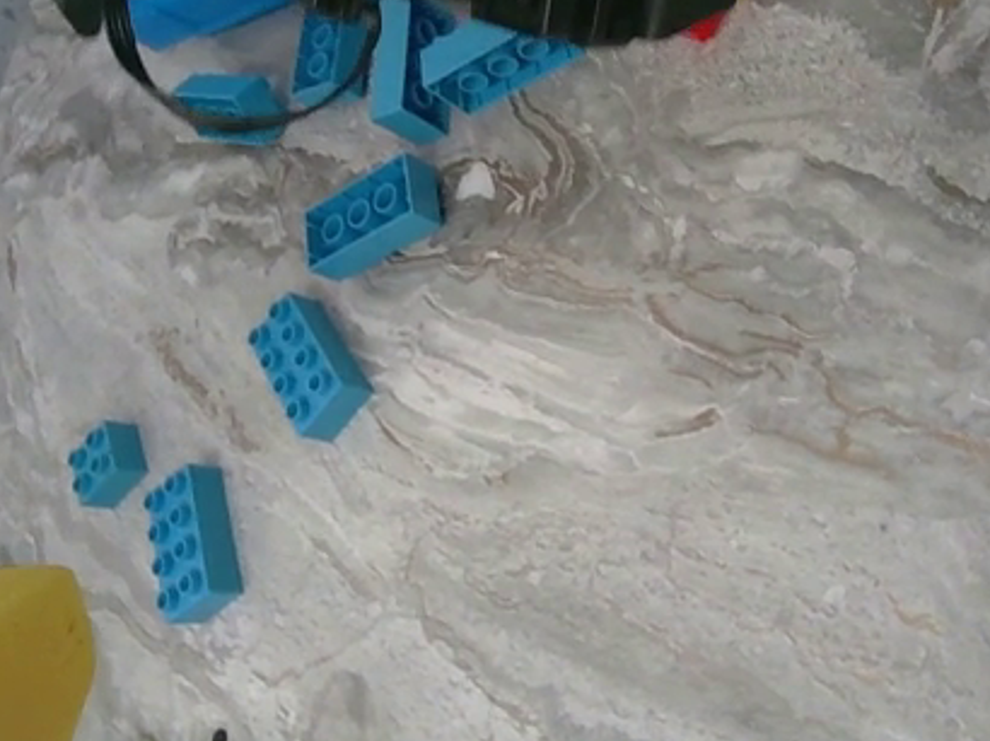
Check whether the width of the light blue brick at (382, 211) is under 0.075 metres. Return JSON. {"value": true}
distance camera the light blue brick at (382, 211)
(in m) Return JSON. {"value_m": 0.405}
